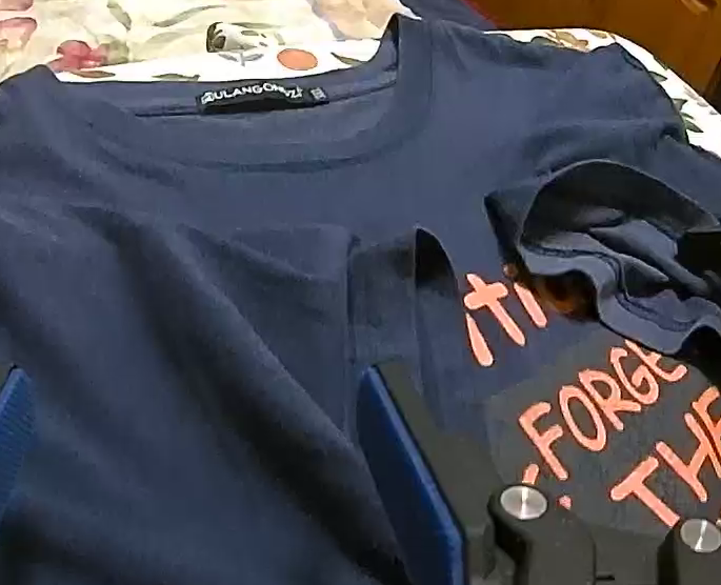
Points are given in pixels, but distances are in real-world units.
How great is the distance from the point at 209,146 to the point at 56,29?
2.269ft

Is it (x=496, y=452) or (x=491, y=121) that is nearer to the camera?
(x=496, y=452)

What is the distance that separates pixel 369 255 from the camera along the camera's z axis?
0.214 meters

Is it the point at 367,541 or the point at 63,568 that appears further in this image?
the point at 367,541

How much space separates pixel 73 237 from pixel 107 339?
4.2 centimetres

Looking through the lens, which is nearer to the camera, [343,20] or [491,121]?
[491,121]

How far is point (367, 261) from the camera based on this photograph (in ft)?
0.699

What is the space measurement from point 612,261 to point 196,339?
6.48 inches

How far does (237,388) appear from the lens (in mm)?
172

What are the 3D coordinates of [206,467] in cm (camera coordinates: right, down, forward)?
(-4.0, 4.8, 16.9)

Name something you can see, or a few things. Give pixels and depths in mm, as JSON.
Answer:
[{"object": "bed", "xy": [77, 4], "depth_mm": 819}]

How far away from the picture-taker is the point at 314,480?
16.2 centimetres

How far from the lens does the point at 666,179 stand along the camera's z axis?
313 mm

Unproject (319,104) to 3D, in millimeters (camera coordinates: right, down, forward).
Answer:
(-17, -85, 288)

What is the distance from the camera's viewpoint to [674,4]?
1.174m

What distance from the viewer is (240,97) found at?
27.1 cm

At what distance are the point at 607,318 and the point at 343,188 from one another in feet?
0.387

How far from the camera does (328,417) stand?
171 millimetres
